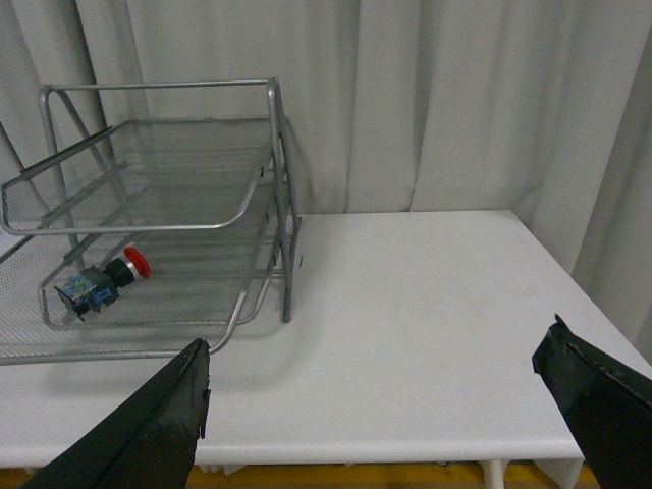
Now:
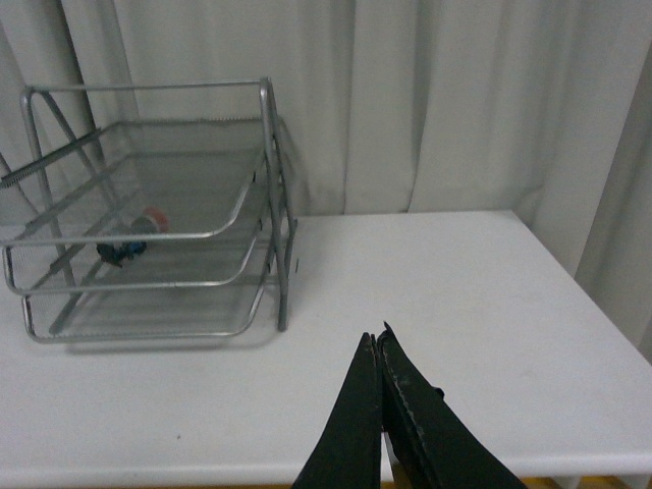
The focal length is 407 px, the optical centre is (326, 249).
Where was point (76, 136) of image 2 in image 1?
[90, 133]
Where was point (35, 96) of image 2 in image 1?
[52, 94]
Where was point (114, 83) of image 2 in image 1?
[126, 82]
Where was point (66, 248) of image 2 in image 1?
[79, 240]
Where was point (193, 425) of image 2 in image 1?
hidden
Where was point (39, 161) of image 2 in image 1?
[55, 156]
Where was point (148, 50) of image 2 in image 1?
[159, 51]
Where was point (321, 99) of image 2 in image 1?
[326, 99]
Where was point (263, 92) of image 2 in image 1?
[271, 91]
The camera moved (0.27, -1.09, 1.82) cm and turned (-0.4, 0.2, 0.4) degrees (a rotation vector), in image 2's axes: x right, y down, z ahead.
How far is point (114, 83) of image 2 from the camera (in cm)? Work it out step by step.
Match in image 1: (126, 82)
Lens distortion: small
Corrected for the turn = (126, 82) rotated by (0.4, -0.2, -0.4) degrees = (122, 80)
Shift in x = 122 - 114 = 8 px, too small to triangulate
Depth ≈ 58.8 cm
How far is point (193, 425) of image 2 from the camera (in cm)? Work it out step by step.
Match in image 1: hidden, so can't triangulate
Depth ≈ 38.3 cm
